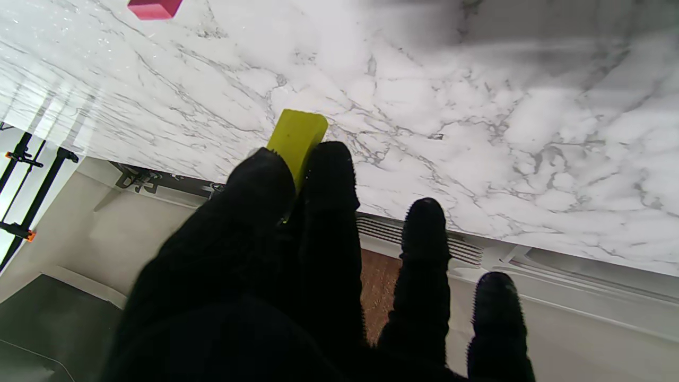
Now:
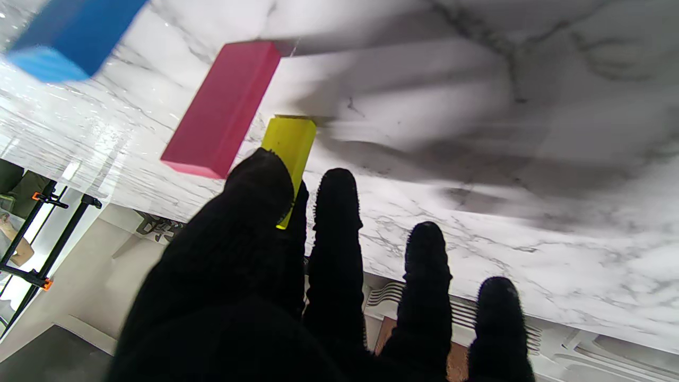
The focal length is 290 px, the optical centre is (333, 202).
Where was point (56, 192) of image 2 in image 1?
[29, 151]
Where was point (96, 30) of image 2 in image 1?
out of view
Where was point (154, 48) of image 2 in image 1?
out of view
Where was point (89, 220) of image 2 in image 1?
[67, 174]
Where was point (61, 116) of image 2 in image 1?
[36, 32]
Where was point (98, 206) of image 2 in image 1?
[75, 160]
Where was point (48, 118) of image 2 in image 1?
[22, 36]
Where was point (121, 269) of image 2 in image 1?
[104, 221]
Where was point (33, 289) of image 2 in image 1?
[17, 240]
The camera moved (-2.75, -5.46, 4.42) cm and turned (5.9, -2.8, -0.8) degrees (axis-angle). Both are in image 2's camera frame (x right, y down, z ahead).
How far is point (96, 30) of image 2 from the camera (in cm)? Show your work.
Match in image 1: out of view, so can't triangulate
Depth by eye ~ 4.5 cm
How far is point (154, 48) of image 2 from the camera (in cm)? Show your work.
Match in image 1: out of view, so can't triangulate
Depth by eye ~ 10.4 cm
